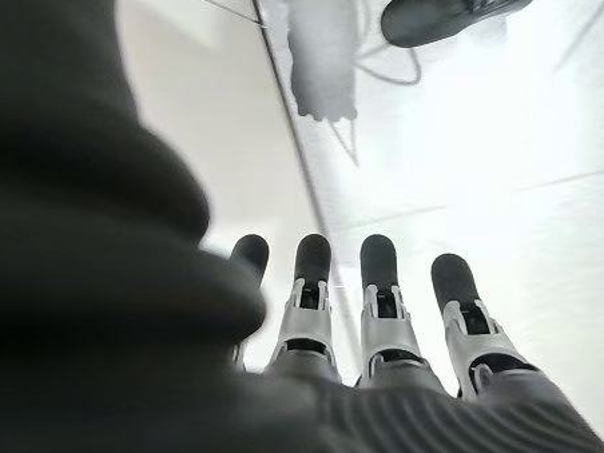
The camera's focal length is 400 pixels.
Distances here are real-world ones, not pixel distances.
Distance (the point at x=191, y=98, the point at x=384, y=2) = 30.9 centimeters
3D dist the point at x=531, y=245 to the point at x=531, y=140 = 13.8 centimeters
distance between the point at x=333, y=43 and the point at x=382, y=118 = 11.6 centimeters
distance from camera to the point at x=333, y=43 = 52.8 centimeters
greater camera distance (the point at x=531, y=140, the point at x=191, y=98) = the point at x=531, y=140
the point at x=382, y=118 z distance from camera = 53.4 centimeters
